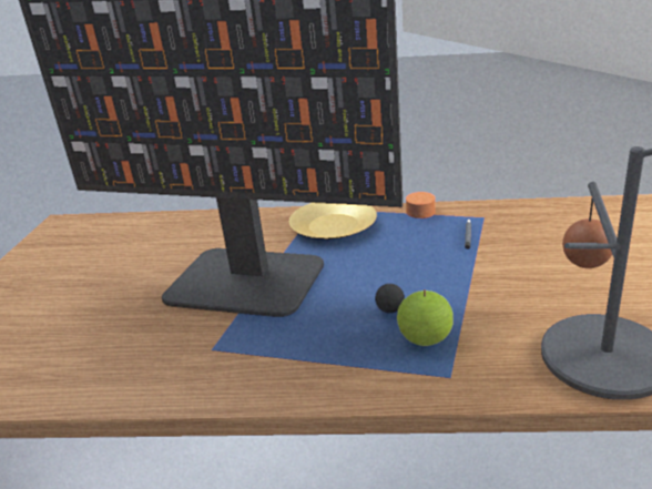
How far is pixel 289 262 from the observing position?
1033 mm

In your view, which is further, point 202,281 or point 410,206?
point 410,206

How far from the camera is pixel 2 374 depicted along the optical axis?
2.838ft

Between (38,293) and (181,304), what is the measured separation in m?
0.259

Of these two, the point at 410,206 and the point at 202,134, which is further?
the point at 410,206

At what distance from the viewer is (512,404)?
0.712 m

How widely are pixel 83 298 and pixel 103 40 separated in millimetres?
394

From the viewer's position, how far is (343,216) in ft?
3.864

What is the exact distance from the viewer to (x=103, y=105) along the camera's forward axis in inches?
36.44

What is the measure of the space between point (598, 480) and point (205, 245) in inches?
39.18

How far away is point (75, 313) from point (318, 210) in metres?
0.454

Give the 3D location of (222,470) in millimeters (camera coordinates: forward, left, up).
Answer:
(1507, 244, -535)

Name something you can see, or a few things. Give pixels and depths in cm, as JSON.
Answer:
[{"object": "monitor", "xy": [225, 102], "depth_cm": 86.3}, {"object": "plate", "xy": [332, 220], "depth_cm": 117.0}, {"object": "cylinder", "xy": [420, 205], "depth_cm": 113.7}]

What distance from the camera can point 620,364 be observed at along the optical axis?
0.731m

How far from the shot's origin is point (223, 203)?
957 millimetres

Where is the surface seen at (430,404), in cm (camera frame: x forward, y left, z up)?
(72.7, -12.2, -18.7)

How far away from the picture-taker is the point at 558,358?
0.752 meters

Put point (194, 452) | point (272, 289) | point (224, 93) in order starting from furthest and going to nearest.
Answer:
point (194, 452) > point (272, 289) > point (224, 93)
